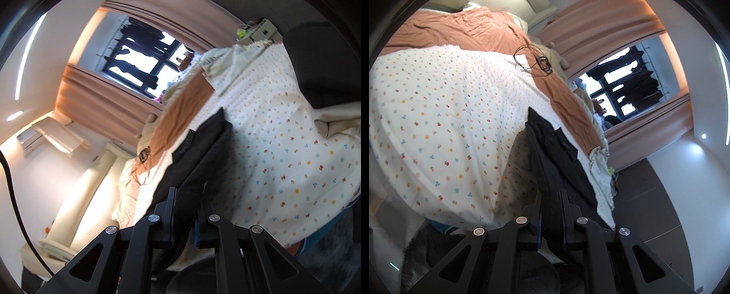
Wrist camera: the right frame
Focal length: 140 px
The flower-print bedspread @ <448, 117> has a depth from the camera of 19.8 cm.
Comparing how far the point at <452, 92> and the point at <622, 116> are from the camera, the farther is the point at <622, 116>.
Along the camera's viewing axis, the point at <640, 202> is 153.9 cm out.
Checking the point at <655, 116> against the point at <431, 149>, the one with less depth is the point at <431, 149>.
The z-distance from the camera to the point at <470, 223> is 17.2 cm.
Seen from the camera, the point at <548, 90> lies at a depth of 84.9 cm.
